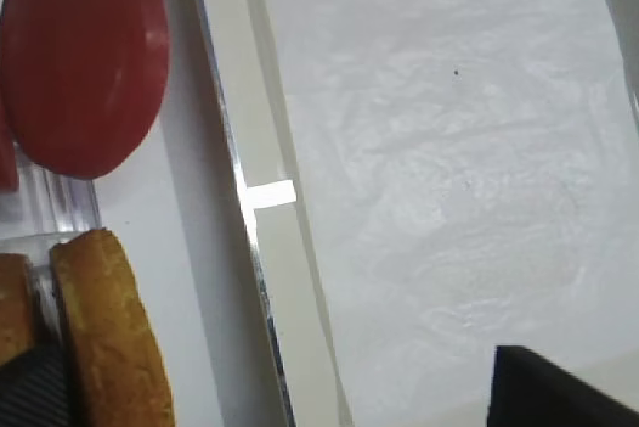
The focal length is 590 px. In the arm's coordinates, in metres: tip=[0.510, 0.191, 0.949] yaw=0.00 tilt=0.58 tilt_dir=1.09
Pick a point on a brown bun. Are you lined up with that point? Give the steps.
Brown bun: pixel (126, 394)
Going straight down, the gripper lands at: (184, 360)
Error right in the image ≈ -0.029 m
Error up in the image ≈ -0.002 m
Image right, in the arm's axes = (cos(yaw), sin(yaw)) = (cos(0.00), sin(0.00)) = (1.000, 0.000)
Image up, in the arm's axes = (-sin(yaw), cos(yaw)) = (0.000, 1.000)
Move = error right × image right + error up × image up = -0.029 × (1.000, 0.000) + (-0.002) × (0.000, 1.000) = (-0.029, -0.002) m
Target = tip + move = (0.510, 0.191) + (-0.029, -0.002) = (0.481, 0.189) m
Distance to move = √((-0.029)² + (-0.002)²) = 0.029 m
Lined up (within 0.02 m)? 0.029 ≥ 0.02, so no
